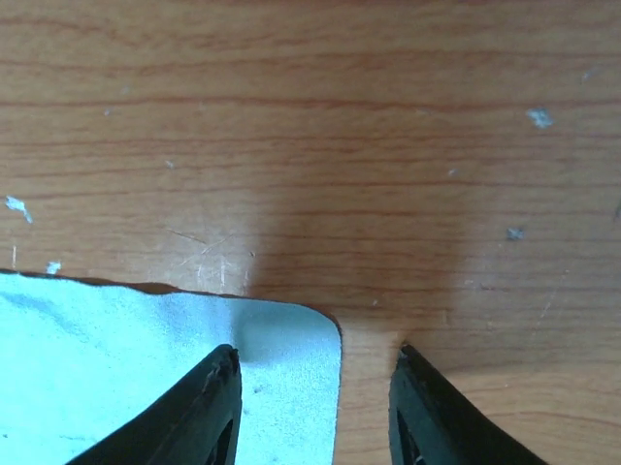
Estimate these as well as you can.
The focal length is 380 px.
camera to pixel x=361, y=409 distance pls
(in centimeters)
10.4
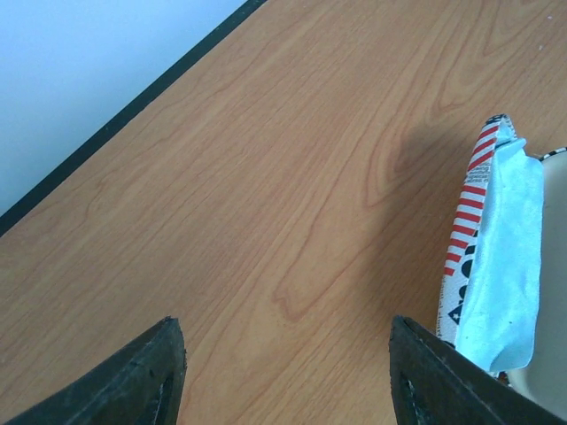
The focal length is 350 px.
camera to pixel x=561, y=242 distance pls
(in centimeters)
20.2
